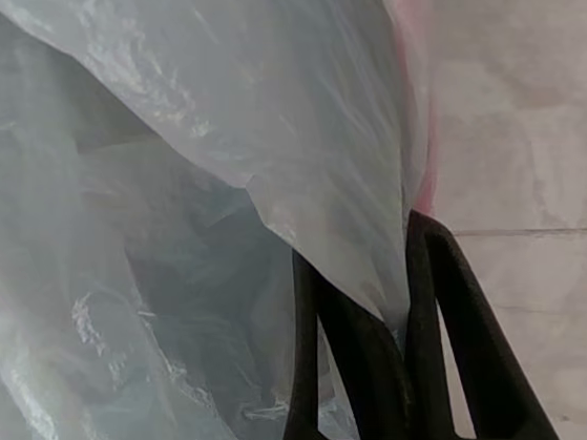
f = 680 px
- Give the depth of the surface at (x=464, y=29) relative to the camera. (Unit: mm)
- Roughly 342 mm
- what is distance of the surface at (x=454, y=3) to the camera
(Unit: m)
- Roughly 0.337 m
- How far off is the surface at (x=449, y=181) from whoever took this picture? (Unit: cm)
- Roughly 38.3 cm
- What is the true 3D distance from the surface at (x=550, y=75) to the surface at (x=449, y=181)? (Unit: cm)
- Roughly 7.8 cm
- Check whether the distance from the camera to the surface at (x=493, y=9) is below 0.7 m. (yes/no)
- Yes
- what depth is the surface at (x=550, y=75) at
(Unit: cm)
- Roughly 34.3 cm
